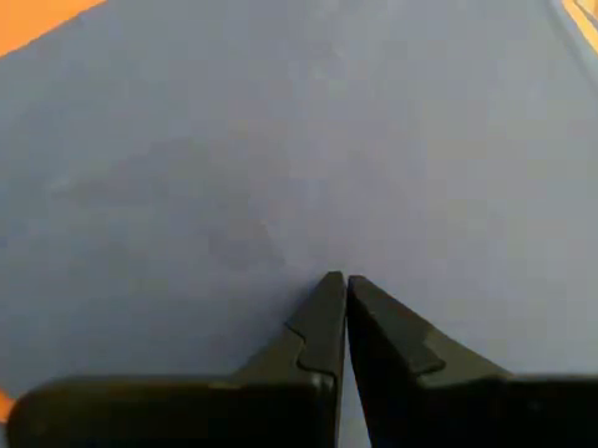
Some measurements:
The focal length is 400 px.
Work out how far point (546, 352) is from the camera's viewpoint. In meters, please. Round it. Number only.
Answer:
0.13
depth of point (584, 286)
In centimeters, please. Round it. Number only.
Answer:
14
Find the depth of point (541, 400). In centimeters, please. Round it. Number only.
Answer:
3
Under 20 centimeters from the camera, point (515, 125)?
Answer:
yes
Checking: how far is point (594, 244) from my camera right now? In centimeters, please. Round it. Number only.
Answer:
14
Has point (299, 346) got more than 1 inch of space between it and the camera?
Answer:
yes
